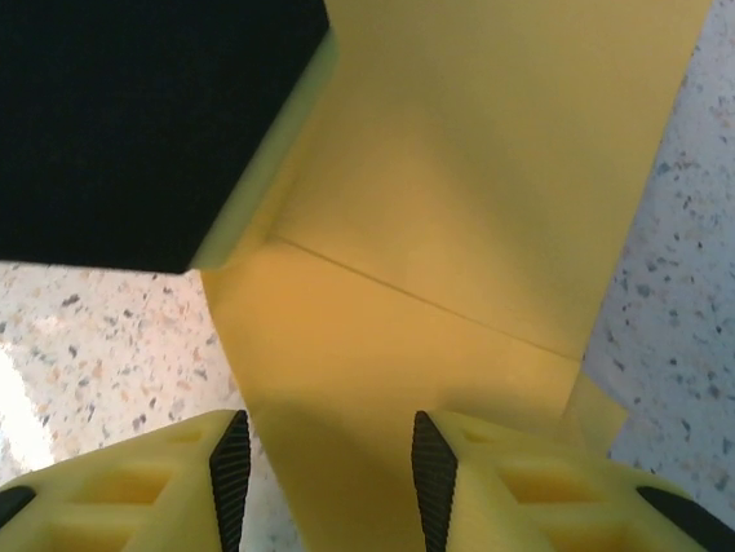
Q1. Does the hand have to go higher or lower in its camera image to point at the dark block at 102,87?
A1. Up

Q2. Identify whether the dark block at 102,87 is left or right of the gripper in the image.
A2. Left

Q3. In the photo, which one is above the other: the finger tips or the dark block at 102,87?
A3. The dark block at 102,87

